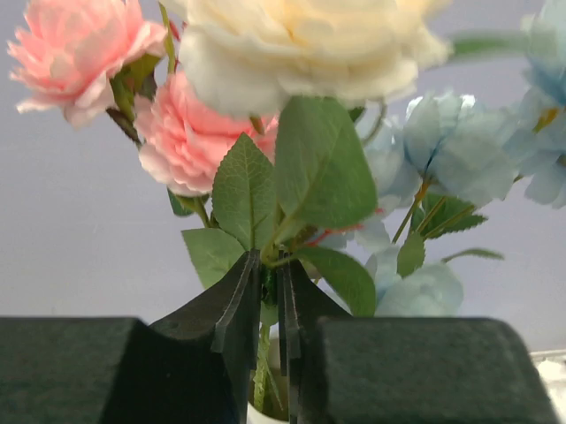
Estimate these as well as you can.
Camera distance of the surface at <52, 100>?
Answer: Around 14.3 centimeters.
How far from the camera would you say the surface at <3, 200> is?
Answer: Around 31.4 centimeters.
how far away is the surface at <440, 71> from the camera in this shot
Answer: Around 32.8 centimeters.
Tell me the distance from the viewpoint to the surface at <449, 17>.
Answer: Around 31.0 centimeters.
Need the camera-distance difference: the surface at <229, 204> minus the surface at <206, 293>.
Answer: Around 4.4 centimeters.
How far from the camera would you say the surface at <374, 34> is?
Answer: Around 9.1 centimeters.
